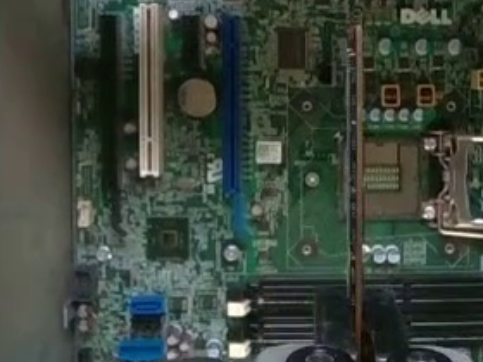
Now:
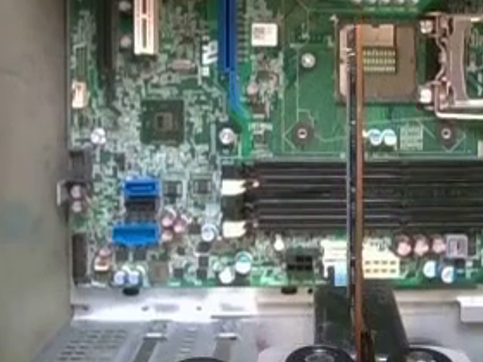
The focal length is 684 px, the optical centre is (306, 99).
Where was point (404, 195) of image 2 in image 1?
[408, 311]
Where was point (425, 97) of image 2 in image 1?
[428, 213]
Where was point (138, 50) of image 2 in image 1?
[143, 173]
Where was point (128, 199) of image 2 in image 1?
[134, 316]
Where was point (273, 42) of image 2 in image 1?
[277, 159]
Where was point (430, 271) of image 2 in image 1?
out of view
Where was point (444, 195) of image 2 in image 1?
[447, 311]
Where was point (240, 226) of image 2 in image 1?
[245, 346]
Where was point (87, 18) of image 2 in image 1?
[92, 137]
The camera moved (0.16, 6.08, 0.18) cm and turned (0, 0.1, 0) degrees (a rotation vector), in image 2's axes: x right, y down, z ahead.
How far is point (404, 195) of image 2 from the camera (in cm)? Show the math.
Match in image 1: (408, 311)
Lens distortion: small
With the camera's turn undone = (408, 311) rotated by (0, -0.1, 0) degrees = (407, 311)
Disparity in y = 311 - 195 = 116 px
Pixels from centre = 311 - 99 = 212 px
Depth = (focal length * move down - pixels from centre * move ahead) / disparity = (684 * 6.08 - 212 * 0.18) / 116 = (4158.72 - 38.16) / 116 = 4120.56 / 116 = 35.5 cm
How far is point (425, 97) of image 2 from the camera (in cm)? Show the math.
Match in image 1: (428, 213)
Lens distortion: small
With the camera's turn undone = (428, 213) rotated by (0, -0.1, 0) degrees = (427, 213)
Disparity in y = 213 - 97 = 116 px
Pixels from centre = 213 - 99 = 114 px
Depth = (focal length * move down - pixels from centre * move ahead) / disparity = (684 * 6.08 - 114 * 0.18) / 116 = (4158.72 - 20.52) / 116 = 4138.2 / 116 = 35.7 cm
